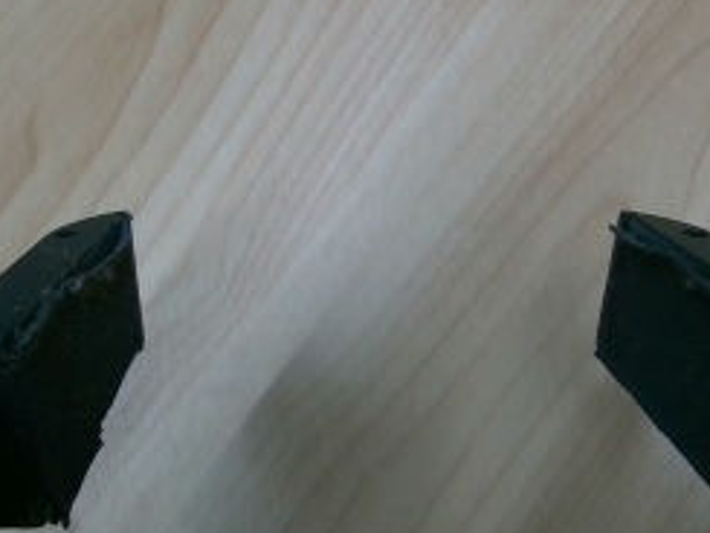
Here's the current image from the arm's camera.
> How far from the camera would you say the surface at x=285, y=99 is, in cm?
Roughly 14.3 cm
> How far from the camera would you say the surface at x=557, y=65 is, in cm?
Roughly 13.4 cm
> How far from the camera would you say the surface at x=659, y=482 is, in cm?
Roughly 10.3 cm
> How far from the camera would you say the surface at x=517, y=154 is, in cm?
Roughly 12.8 cm
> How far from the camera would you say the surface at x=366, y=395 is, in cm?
Roughly 11.6 cm
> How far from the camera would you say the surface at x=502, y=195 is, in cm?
Roughly 12.5 cm
